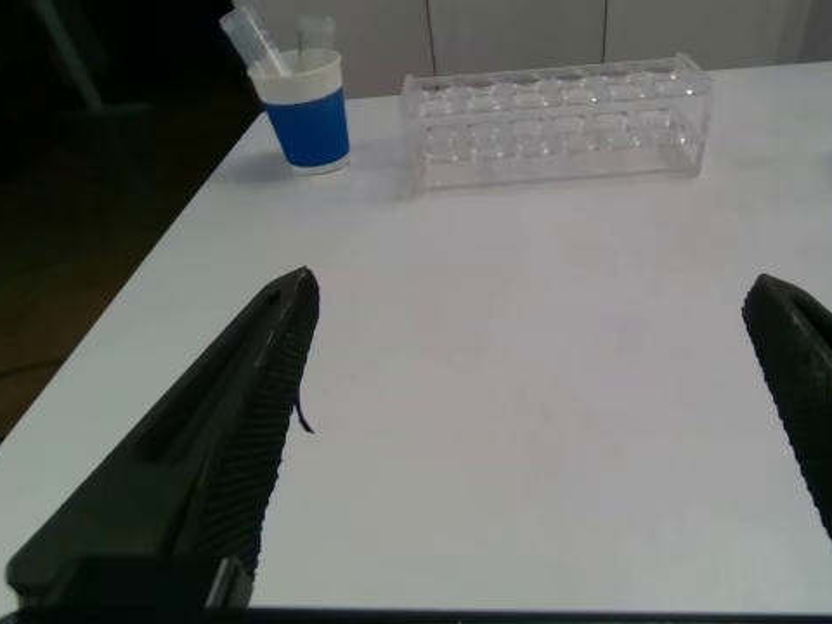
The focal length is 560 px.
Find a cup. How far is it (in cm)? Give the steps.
Location: (302, 96)
Endpoints: (289, 52), (337, 167)
Span in pixels = sqrt((337 - 289)^2 + (167 - 52)^2) = 125 px
True span: about 10.9 cm
Depth = focal length * true span / span in pixels = 560 * 10.9 / 125 = 48.8 cm
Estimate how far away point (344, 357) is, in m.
0.327
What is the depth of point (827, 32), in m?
1.182
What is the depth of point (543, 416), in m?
0.284
